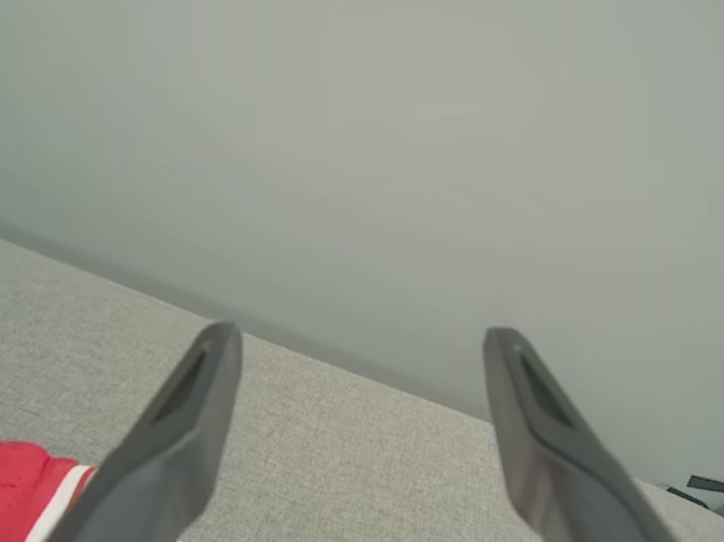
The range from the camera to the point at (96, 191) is 0.622 metres.
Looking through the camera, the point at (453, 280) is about 0.572 metres away.
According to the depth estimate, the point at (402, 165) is 0.514 metres from the camera.
